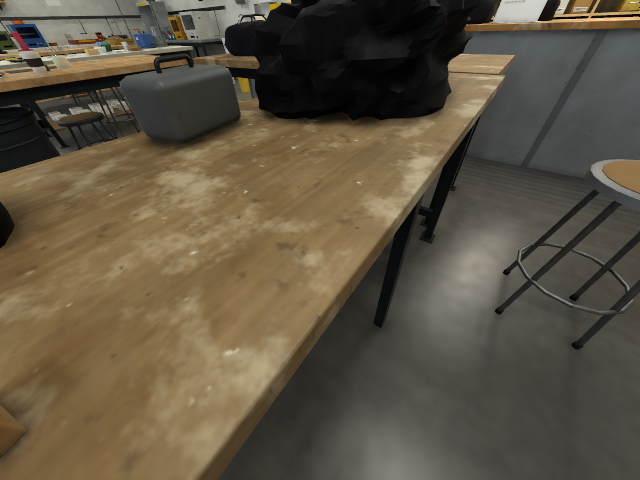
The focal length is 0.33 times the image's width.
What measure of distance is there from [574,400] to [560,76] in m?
2.160

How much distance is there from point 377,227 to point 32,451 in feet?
1.031

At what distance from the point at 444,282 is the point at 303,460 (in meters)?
0.997

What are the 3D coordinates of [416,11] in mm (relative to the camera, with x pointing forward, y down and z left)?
(423, -411, -174)

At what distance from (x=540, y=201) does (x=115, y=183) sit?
2.413m

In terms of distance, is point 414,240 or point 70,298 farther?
point 414,240

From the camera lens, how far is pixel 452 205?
175.6 cm

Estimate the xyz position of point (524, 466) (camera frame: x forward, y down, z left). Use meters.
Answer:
(0.736, 0.709, -0.640)

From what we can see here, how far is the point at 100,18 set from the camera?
644.1cm

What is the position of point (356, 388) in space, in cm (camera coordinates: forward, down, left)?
(90.8, 57.4, -14.1)

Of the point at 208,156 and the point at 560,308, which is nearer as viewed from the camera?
the point at 208,156

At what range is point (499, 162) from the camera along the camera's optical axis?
2.230m

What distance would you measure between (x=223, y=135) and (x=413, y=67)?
456 mm

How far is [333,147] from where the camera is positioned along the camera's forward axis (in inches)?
18.29

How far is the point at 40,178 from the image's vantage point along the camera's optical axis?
1.353ft

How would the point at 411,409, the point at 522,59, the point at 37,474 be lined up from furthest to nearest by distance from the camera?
the point at 522,59, the point at 411,409, the point at 37,474

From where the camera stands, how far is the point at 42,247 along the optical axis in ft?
0.912

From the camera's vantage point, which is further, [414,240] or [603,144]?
[603,144]

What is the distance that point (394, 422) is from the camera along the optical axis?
82.8cm

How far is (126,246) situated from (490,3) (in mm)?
2812

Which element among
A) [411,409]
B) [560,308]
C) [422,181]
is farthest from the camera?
[560,308]

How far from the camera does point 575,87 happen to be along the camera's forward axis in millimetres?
1717

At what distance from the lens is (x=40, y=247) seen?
278 millimetres
